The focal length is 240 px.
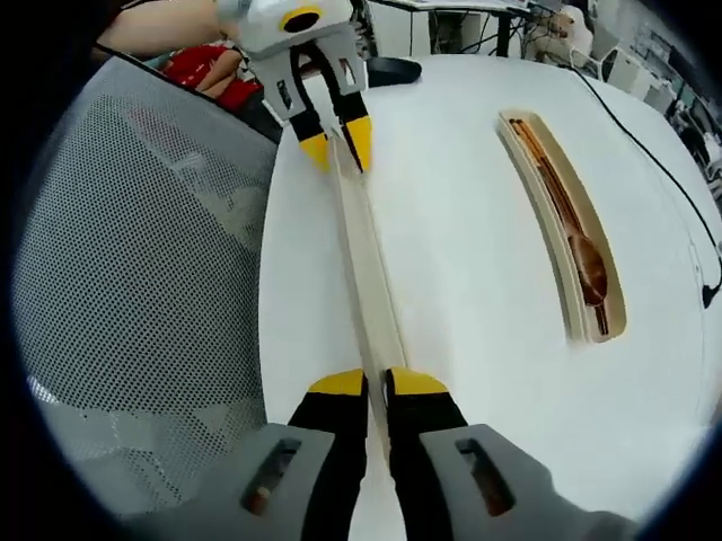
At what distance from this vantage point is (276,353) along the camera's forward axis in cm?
16.5

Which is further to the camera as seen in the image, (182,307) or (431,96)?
(431,96)

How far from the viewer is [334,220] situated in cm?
19.7

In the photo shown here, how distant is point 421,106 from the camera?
0.236 meters

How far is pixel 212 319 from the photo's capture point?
0.166 metres

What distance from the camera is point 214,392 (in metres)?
0.142

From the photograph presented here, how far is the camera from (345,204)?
151mm

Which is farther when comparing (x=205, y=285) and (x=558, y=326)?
(x=205, y=285)

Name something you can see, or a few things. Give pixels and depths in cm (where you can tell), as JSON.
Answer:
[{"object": "wooden spoon", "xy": [588, 262]}, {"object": "open cutlery case", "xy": [564, 225], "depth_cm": 14.4}]

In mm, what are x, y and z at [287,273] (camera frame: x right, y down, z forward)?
(-71, 8, 188)

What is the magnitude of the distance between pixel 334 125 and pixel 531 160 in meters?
0.218

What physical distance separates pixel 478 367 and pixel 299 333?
130 mm

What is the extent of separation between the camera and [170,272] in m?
0.140

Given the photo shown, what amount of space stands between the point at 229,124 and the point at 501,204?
292mm

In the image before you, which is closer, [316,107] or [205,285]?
[205,285]

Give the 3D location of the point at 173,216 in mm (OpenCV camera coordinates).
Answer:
(-169, -40, 146)

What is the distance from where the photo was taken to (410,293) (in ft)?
0.536

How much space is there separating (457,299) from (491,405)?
0.079 meters
